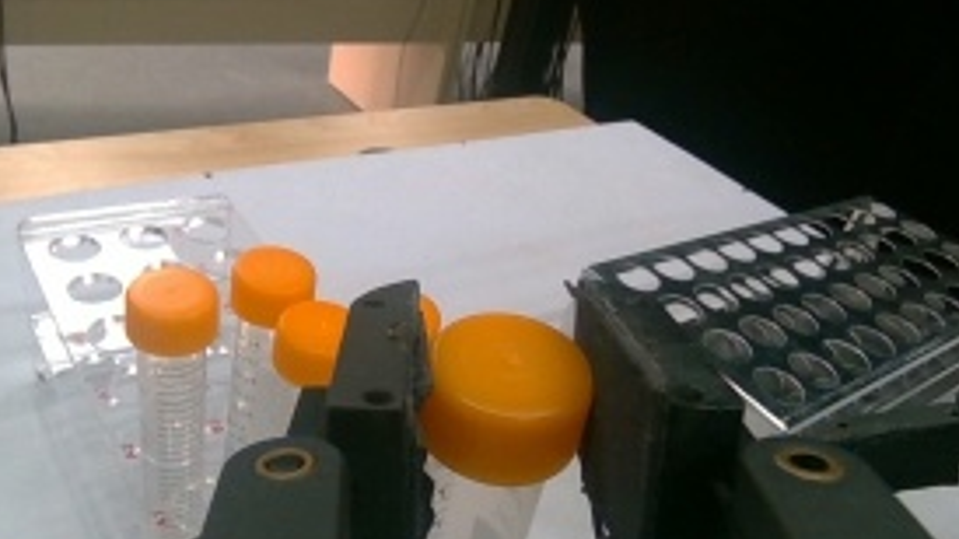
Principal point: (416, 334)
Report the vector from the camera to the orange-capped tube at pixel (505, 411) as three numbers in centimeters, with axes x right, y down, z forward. 1.1, 1.0, 9.4
